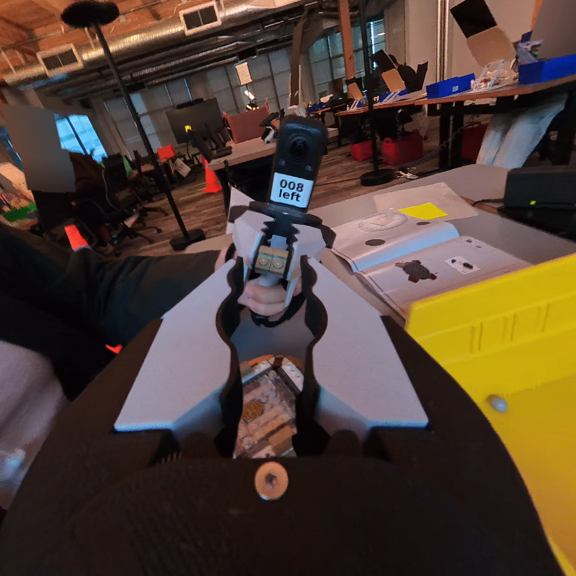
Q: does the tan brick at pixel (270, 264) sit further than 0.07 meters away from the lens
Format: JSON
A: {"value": true}
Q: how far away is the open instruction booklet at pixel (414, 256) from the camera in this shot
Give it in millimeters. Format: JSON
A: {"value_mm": 421}
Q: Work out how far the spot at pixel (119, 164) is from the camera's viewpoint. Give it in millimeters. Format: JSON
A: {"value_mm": 3229}
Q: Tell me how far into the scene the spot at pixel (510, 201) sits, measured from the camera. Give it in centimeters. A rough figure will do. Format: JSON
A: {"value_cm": 48}
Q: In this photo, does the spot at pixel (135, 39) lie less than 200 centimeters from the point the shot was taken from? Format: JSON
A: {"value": false}
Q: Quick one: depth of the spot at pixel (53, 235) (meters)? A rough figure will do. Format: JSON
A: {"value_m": 2.08}
